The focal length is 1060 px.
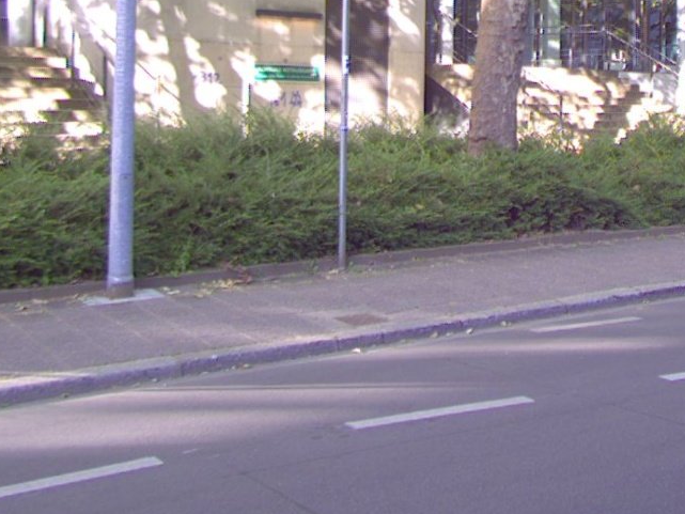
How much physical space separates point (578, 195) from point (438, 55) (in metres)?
10.2

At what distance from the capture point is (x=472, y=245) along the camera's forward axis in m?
10.4

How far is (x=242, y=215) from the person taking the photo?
30.8 feet

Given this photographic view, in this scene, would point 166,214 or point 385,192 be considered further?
point 385,192

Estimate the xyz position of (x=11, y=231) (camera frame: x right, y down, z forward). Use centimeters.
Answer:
(-245, -21, 844)

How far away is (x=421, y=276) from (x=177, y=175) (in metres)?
2.29

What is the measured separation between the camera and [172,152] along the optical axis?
9.45 metres

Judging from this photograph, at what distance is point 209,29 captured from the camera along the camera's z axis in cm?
1731

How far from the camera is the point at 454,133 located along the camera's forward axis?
40.1 feet

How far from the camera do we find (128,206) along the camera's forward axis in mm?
8888

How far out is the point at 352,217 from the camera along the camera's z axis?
9705mm

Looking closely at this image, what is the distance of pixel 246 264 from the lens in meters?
9.02

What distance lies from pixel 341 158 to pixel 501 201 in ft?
5.56

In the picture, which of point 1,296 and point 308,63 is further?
point 308,63

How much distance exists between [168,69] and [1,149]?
24.8 feet

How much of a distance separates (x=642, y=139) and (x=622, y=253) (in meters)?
3.81

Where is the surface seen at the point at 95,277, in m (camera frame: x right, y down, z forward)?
(-1.85, 0.12, 8.55)

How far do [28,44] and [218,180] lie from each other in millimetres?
8198

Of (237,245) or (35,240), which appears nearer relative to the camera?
(35,240)

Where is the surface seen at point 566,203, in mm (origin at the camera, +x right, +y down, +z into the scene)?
(2394, -528, 11199)

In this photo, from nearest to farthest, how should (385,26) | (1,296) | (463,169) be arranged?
1. (1,296)
2. (463,169)
3. (385,26)

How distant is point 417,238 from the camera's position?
33.3 ft

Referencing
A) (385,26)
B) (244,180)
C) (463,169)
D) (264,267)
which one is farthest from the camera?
(385,26)
